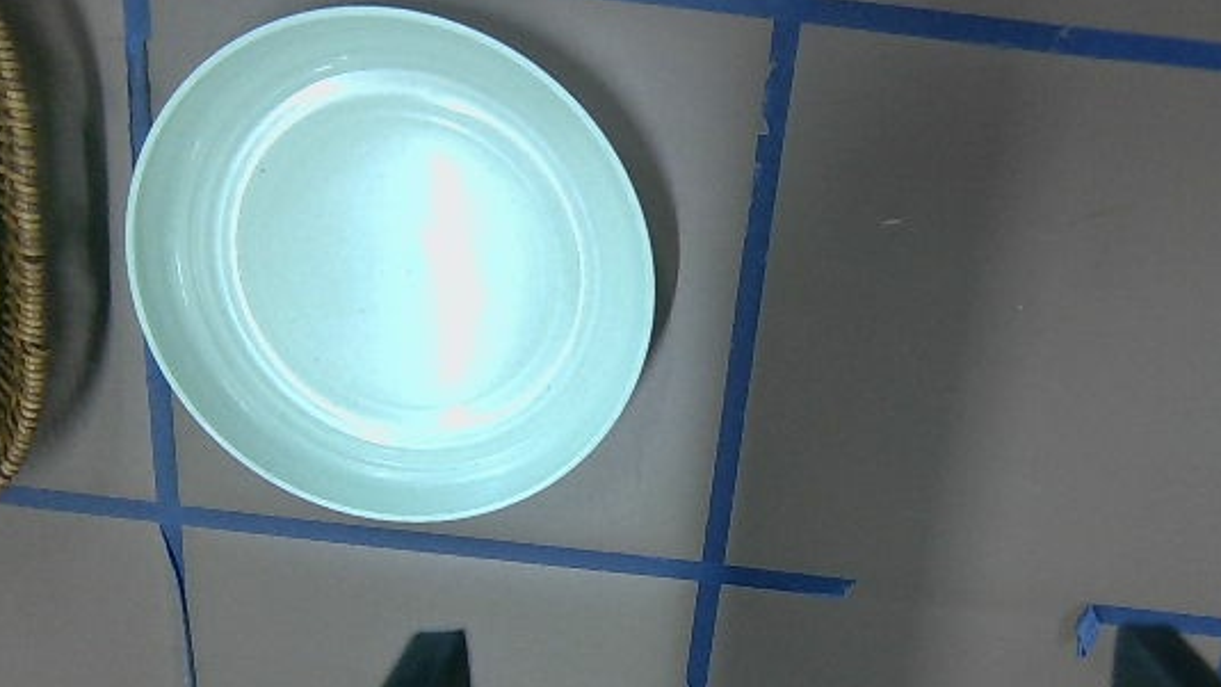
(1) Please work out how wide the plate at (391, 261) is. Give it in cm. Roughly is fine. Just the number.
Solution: 19
